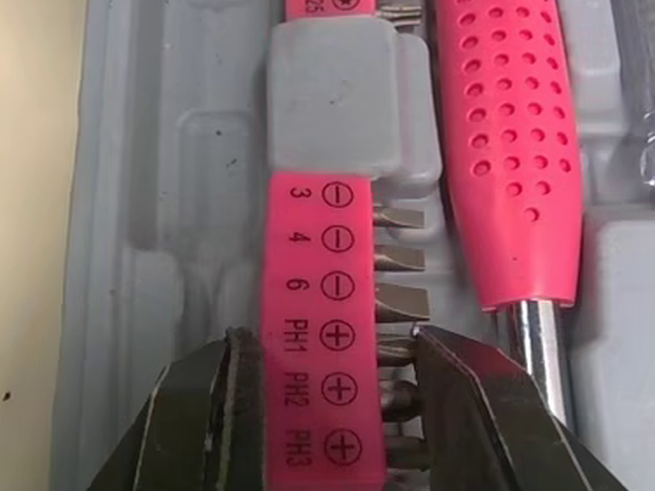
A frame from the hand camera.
Distance to the spot at pixel column 313, row 53 exceeds distance to the spot at pixel column 327, row 430 by how much? Roughly is fine.
Answer: I'd say 1 inch.
For the log: distance between the spot at pixel column 327, row 430 and the spot at pixel column 327, row 149? Roughly is fine.
Answer: approx 2 inches
How far into the scene is the spot at pixel column 327, row 149, counting from the camera? Roughly is fine.
Answer: Estimated at 4 inches.
How far does the spot at pixel column 324, row 74 lie from the point of view of this shot? Roughly is fine.
Answer: I'd say 5 inches.
Tell me the distance from the viewpoint to the spot at pixel column 261, row 96. Roughly is fine.
Answer: I'd say 5 inches.
